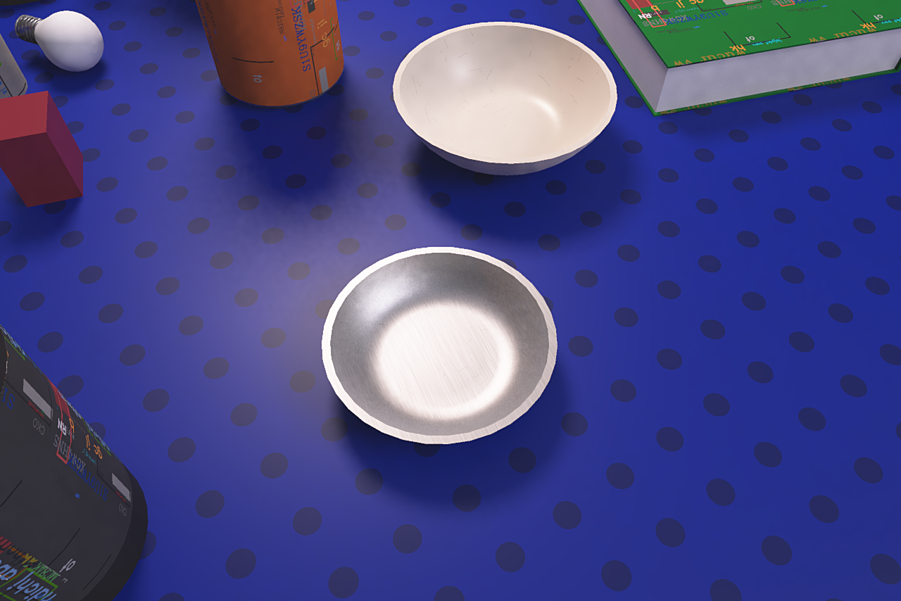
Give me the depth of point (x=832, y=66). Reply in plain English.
Point (x=832, y=66) is at a depth of 37.7 cm.
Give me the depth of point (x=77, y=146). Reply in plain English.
Point (x=77, y=146) is at a depth of 34.6 cm.
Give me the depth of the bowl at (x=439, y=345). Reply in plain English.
The bowl at (x=439, y=345) is at a depth of 28.2 cm.
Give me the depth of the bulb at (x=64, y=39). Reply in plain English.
The bulb at (x=64, y=39) is at a depth of 36.7 cm.
